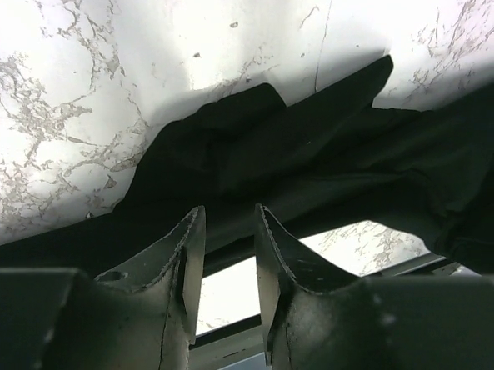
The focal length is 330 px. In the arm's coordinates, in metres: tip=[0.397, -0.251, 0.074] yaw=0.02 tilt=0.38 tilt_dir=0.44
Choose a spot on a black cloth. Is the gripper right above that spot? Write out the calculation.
Black cloth: at (330, 161)
Where the gripper would land: (207, 167)
Gap right in the image: about 0.079 m
Gap up in the image: about -0.020 m
Image right, in the arm's axes = (cos(yaw), sin(yaw)) = (cos(0.02), sin(0.02)) = (1.000, 0.020)
Image up, in the arm's axes = (-sin(yaw), cos(yaw)) = (-0.020, 1.000)
Move = gap right * image right + gap up * image up = 0.079 * (1.000, 0.020) + (-0.020) * (-0.020, 1.000) = (0.079, -0.018) m
Target = tip + move = (0.397, -0.251) + (0.079, -0.018) = (0.476, -0.269) m
Distance to move = sqrt(0.079^2 + (-0.018)^2) = 0.081 m
Lined up (within 0.02 m)? 0.081 >= 0.02, so no
